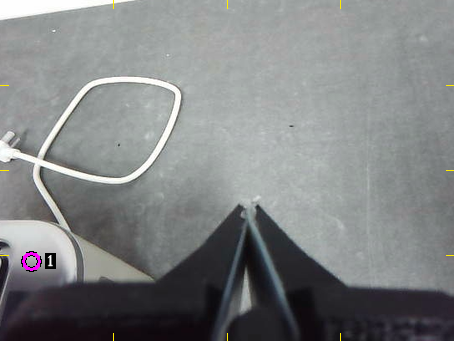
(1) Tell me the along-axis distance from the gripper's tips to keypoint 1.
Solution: 0.070 m
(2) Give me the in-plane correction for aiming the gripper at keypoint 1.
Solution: 0.134 m left, 0.078 m down
